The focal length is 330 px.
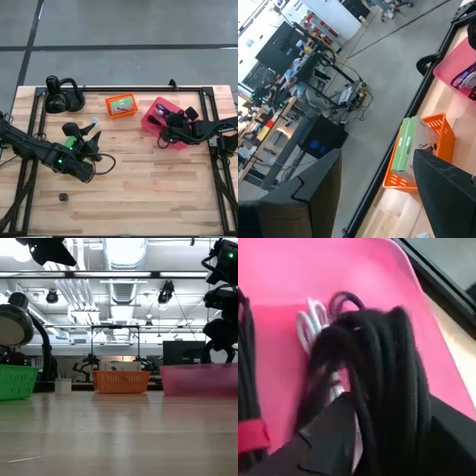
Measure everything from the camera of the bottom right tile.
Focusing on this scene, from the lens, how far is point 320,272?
226mm

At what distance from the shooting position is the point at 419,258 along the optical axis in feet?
1.015

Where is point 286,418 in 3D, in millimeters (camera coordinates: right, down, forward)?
(-44, 38, 206)

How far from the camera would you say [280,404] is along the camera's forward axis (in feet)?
0.683

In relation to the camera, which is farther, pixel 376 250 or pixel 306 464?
pixel 376 250

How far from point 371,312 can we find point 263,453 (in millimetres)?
102

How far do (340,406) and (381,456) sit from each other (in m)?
0.018

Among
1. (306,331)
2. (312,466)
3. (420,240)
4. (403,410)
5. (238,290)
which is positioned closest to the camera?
(312,466)

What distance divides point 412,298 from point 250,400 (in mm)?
133

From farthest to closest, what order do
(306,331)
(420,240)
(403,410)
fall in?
(420,240)
(306,331)
(403,410)

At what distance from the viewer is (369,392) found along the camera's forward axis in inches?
3.42

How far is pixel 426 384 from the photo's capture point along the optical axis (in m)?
0.085

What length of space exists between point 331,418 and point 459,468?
0.109 feet

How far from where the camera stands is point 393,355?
0.087 metres

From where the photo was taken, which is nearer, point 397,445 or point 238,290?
point 397,445

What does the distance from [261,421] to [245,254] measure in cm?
9.4

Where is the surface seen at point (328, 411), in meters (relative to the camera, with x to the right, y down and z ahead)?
(-0.008, 0.015, 0.089)

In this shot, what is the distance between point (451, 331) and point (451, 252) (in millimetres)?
1784

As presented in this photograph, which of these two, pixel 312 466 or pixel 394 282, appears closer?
pixel 312 466

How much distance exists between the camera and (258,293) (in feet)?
0.728

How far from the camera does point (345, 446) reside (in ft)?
0.253

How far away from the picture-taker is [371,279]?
0.243m

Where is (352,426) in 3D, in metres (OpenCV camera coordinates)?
(-0.001, 0.018, 0.085)
